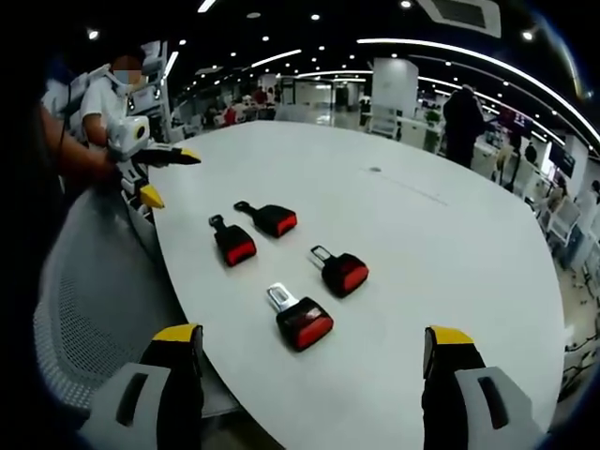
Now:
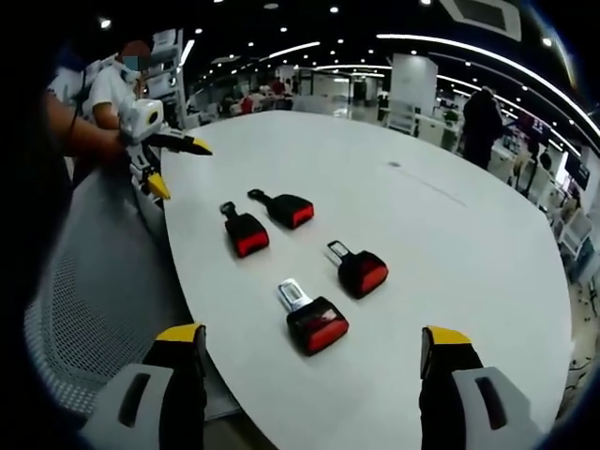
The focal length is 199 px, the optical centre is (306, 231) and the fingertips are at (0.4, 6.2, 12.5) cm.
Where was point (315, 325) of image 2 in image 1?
[302, 323]
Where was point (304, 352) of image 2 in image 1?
[293, 349]
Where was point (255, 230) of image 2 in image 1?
[243, 240]
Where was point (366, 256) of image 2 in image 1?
[346, 258]
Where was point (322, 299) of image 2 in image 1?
[307, 299]
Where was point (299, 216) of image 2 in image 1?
[283, 225]
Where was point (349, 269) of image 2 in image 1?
[331, 271]
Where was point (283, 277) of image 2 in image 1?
[271, 282]
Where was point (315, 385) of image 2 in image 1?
[306, 379]
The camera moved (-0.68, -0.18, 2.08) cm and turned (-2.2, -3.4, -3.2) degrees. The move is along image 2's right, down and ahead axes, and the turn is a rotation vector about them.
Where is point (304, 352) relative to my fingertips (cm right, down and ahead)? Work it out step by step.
Same point in image 1: (293, 349)
Lens distortion: too large to triangulate
Estimated depth ≈ 18.1 cm
Right of the camera ≈ -0.2 cm
Down from the camera ≈ 12.7 cm
From the fingertips = (right, down, depth) - fingertips = (-0.2, 12.7, 18.1) - (0.4, 6.2, 12.5) = (-0.6, 6.5, 5.6) cm
Would the fingertips close on that exact spot? no
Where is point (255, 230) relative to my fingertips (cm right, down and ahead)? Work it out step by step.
Same point in image 1: (243, 240)
Lens distortion: small
Without the rotation = (243, 240) rotated by (2.2, 3.4, 3.2) degrees = (256, 229)
Disparity in x = 256 - 255 = 1 px, too small to triangulate
Estimated depth ≈ 27.6 cm
Right of the camera = (x - centre x) · depth / focal length = (255 - 306) · 27.6 / 199 = -7.1 cm
Down from the camera = (y - centre y) · depth / focal length = (230 - 231) · 27.6 / 199 = -0.1 cm
From the fingertips = (right, down, depth) - fingertips = (-7.1, -0.1, 27.6) - (0.4, 6.2, 12.5) = (-7.5, -6.3, 15.1) cm
Would the fingertips close on that exact spot? no
